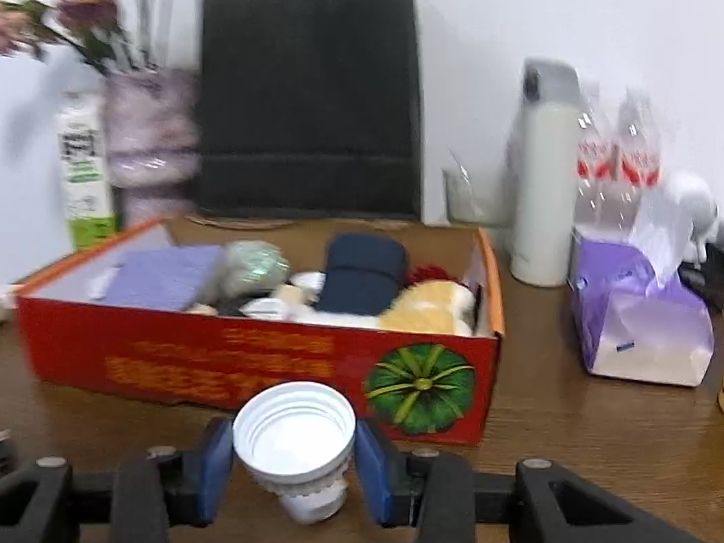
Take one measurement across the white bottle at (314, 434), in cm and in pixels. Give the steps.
Physical size ≈ 3.3 cm
Edges: (262, 486), (349, 402)
Apparent size = √((349 - 262)² + (486 - 402)²) = 121 px
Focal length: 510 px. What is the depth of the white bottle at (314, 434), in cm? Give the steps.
Depth = focal length · physical size / apparent size = 510 · 3.3 / 121 = 13.9 cm
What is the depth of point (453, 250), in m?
0.45
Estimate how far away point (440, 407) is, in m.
0.26
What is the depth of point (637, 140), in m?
0.47
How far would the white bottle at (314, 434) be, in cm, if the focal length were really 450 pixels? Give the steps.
Depth = focal length · physical size / apparent size = 450 · 3.3 / 121 = 12.3 cm
